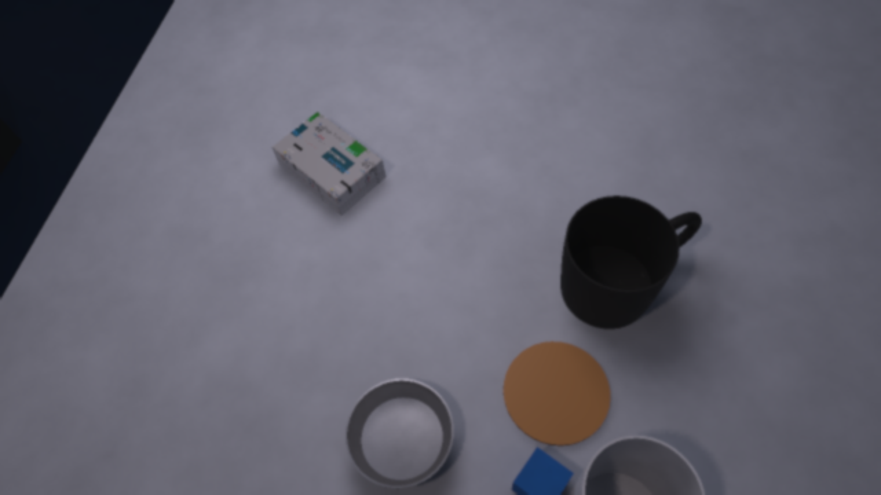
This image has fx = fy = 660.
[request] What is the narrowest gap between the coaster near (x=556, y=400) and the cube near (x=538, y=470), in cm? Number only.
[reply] 1.2
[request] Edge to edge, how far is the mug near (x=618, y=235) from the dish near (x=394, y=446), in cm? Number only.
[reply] 13.4
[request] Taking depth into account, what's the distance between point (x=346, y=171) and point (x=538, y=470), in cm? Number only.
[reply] 31.7
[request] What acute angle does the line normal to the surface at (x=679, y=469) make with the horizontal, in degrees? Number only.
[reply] 1
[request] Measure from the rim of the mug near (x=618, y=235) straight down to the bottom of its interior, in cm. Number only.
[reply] 7.2
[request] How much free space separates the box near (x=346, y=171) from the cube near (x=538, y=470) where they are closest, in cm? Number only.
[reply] 28.1
